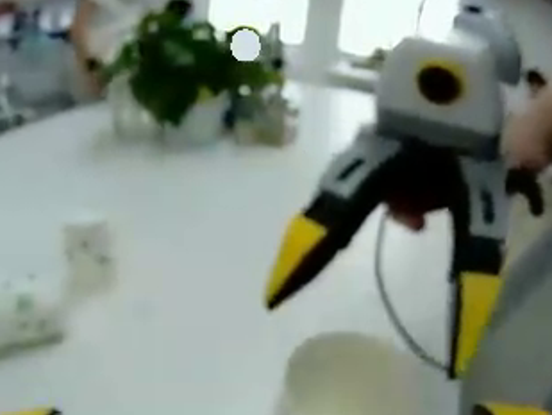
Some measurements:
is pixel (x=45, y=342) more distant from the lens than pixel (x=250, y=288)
no
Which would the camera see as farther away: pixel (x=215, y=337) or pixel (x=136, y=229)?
pixel (x=136, y=229)
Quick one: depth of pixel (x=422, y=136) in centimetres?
21.2 cm
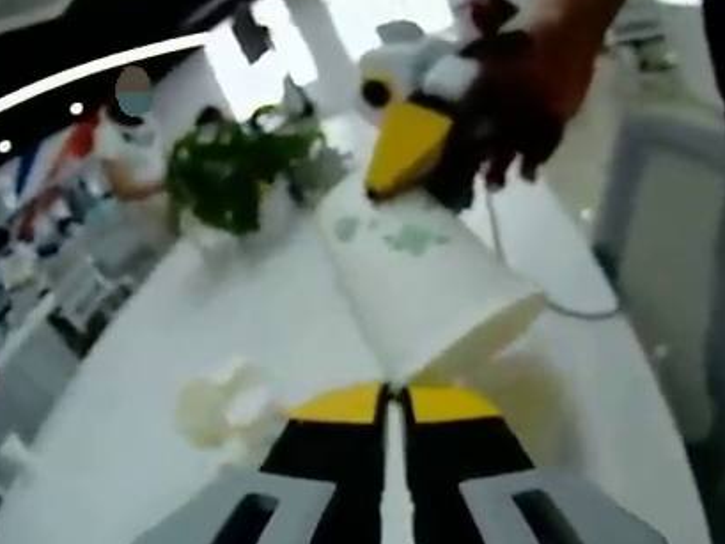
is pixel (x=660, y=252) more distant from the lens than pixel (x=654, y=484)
yes
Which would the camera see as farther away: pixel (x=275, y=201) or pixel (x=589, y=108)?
pixel (x=589, y=108)
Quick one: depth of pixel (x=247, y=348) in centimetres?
55.6 cm
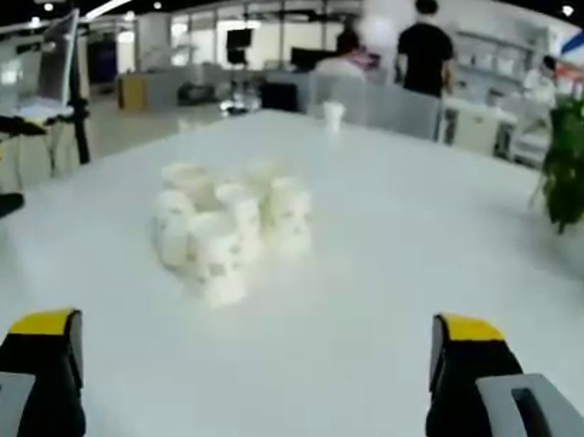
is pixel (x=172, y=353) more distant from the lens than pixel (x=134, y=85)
no
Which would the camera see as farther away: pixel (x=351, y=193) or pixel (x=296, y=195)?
pixel (x=351, y=193)
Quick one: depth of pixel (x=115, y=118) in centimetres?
413.2 cm
